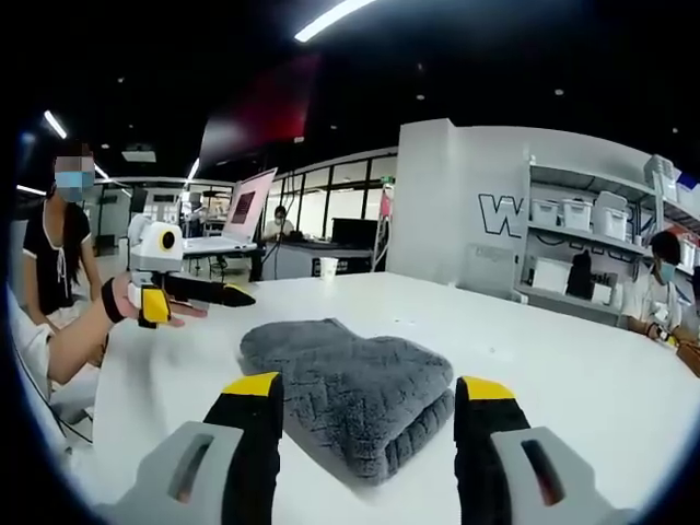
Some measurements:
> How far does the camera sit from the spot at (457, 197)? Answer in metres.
Approximately 2.471 metres.
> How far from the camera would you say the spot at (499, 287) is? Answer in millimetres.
Approximately 1622 millimetres.
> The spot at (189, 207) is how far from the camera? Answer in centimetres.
Approximately 504.2 centimetres.
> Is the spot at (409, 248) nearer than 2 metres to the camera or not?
No.
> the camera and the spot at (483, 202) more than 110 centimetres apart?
Yes.
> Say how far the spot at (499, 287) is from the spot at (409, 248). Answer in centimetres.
Approximately 131.1 centimetres.
